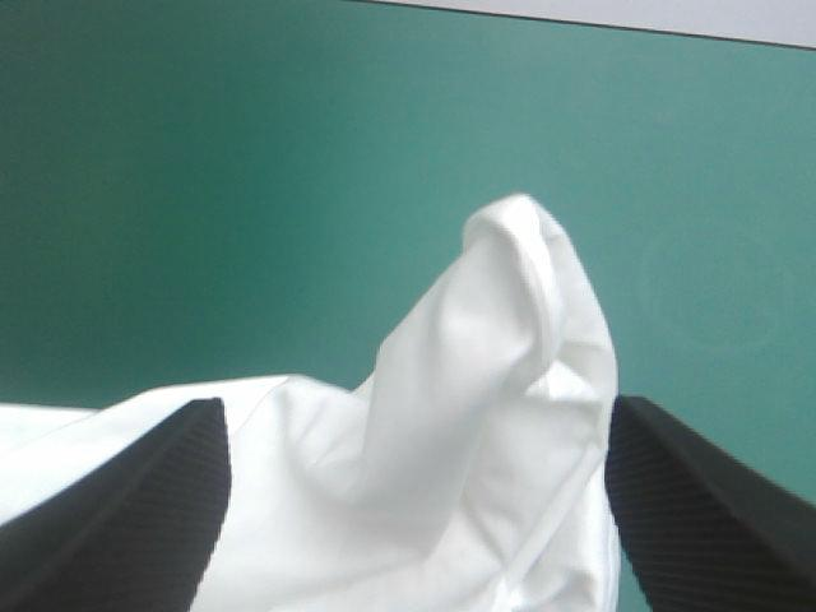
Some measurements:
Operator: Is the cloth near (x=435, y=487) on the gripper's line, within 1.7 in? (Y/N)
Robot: N.
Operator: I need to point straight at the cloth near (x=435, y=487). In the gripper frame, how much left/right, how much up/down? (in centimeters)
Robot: Shift 0.9 cm right and 8.9 cm down.
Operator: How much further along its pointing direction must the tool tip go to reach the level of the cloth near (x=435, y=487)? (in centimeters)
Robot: About 9.6 cm, forward only.
